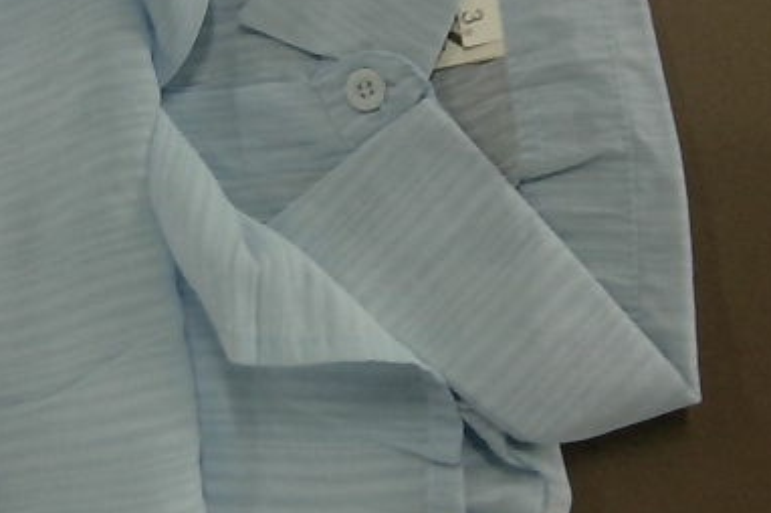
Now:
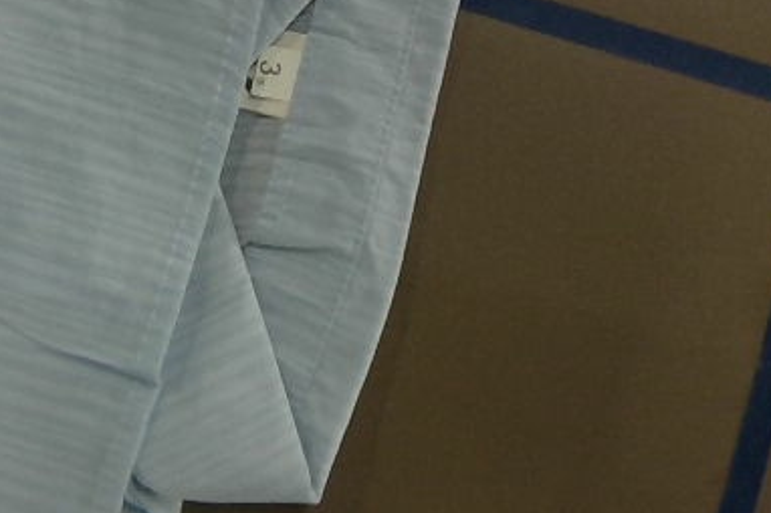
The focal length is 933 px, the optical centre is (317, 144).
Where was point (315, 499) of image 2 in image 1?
[696, 398]
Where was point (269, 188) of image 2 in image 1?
[518, 123]
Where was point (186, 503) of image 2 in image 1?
[565, 447]
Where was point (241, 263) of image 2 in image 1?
[521, 202]
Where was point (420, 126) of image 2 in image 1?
[638, 9]
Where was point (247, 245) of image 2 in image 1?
[520, 183]
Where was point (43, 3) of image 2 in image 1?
[248, 45]
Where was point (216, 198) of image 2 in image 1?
[471, 152]
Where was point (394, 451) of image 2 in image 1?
[752, 324]
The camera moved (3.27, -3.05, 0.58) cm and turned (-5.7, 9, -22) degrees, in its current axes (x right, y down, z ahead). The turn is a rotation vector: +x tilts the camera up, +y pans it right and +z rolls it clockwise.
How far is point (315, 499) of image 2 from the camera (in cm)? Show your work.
Match in image 1: (696, 398)
Lens distortion: small
With the camera's turn undone = (696, 398) rotated by (5.7, -9, 22) degrees = (434, 382)
Shift in x = 434 - 315 = 119 px
Pixels from centre = 434 - 317 = 117 px
Depth = (focal length * move right - pixels from centre * move ahead) / shift = (933 * 3.27 - 117 * 0.58) / 119 = (3050.91 - 67.86) / 119 = 2983.05 / 119 = 25.1 cm
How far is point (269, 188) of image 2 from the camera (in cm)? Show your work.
Match in image 1: (518, 123)
Lens distortion: small
With the camera's turn undone = (518, 123) rotated by (5.7, -9, 22) degrees = (383, 81)
Shift in x = 383 - 269 = 114 px
Pixels from centre = 383 - 317 = 66 px
Depth = (focal length * move right - pixels from centre * move ahead) / shift = (933 * 3.27 - 66 * 0.58) / 114 = (3050.91 - 38.28) / 114 = 3012.63 / 114 = 26.4 cm
